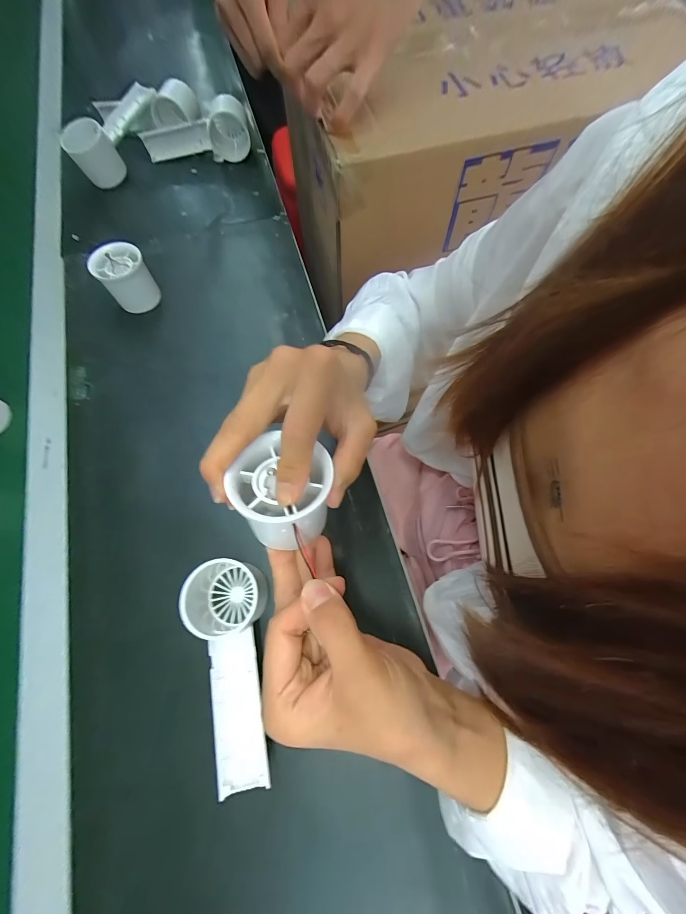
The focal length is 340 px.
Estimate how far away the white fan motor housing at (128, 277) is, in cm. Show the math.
Edge pixels: (101, 246), (157, 306)
True size ≈ 9.8 cm
Size in pixels = sqrt((157 - 101)^2 + (306 - 246)^2) = 82 px
Distance from the camera = focal length * true size / size in pixels = 340 * 9.8 / 82 = 40.6 cm
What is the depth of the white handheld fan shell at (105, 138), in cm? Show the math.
Edge pixels: (137, 82), (99, 188)
True size ≈ 16.0 cm
Size in pixels = sqrt((137 - 99)^2 + (188 - 82)^2) = 113 px
Distance from the camera = focal length * true size / size in pixels = 340 * 16.0 / 113 = 48.1 cm
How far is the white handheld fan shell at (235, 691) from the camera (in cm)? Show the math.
Edge pixels: (219, 558), (222, 801)
True size ≈ 19.1 cm
Size in pixels = sqrt((222 - 219)^2 + (801 - 558)^2) = 243 px
Distance from the camera = focal length * true size / size in pixels = 340 * 19.1 / 243 = 26.7 cm
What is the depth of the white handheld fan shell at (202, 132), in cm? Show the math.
Edge pixels: (150, 160), (246, 114)
True size ≈ 16.1 cm
Size in pixels = sqrt((246 - 150)^2 + (160 - 114)^2) = 106 px
Distance from the camera = focal length * true size / size in pixels = 340 * 16.1 / 106 = 51.6 cm
